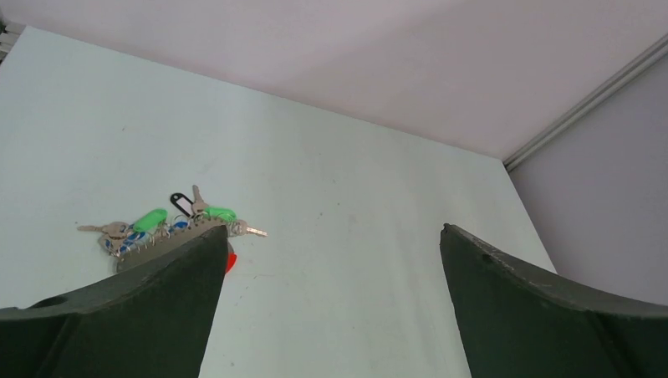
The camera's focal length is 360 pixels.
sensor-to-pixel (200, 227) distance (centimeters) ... 50.1
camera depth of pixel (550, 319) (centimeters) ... 7.2
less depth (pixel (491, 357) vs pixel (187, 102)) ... pixel (491, 357)
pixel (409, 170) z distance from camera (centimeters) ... 80.2
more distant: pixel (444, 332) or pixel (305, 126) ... pixel (305, 126)
